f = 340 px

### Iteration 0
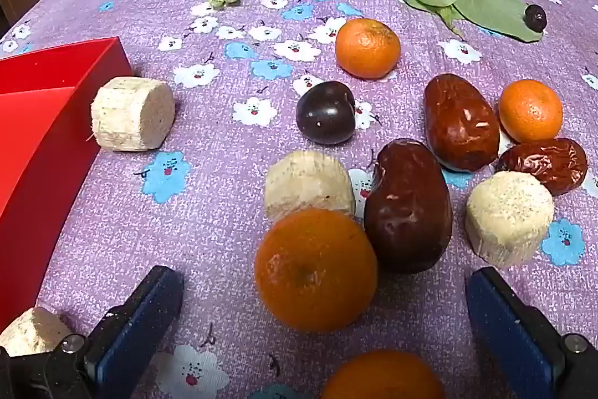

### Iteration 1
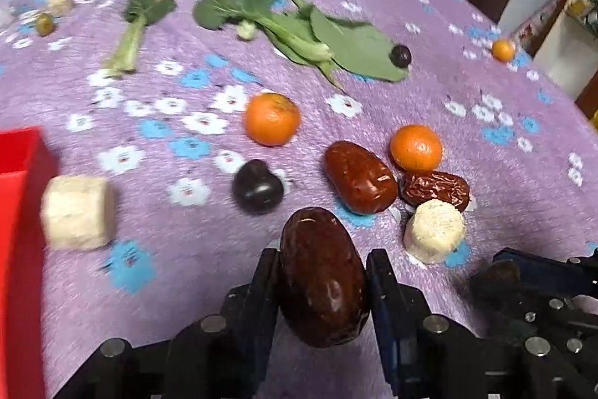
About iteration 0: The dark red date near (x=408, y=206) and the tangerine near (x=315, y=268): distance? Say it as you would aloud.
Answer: three centimetres
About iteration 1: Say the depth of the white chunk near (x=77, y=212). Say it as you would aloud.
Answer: twelve centimetres
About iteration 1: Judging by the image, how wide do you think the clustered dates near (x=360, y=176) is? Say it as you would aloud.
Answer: three centimetres
